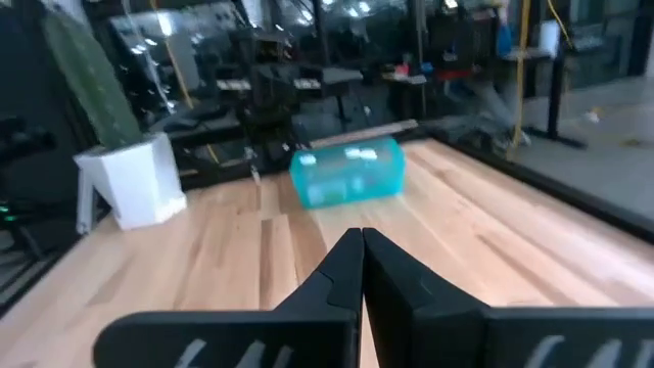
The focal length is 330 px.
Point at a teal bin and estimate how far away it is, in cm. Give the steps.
Position in the image: (348, 173)
Edge pixels: (293, 182), (404, 164)
Apparent size = sqrt((404 - 293)**2 + (182 - 164)**2) = 112 px
True size ~ 17.5 cm
Distance = focal length * true size / apparent size = 330 * 17.5 / 112 = 51.6 cm
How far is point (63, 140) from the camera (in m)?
0.626
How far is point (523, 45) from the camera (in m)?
2.438
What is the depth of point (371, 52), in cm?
346.4
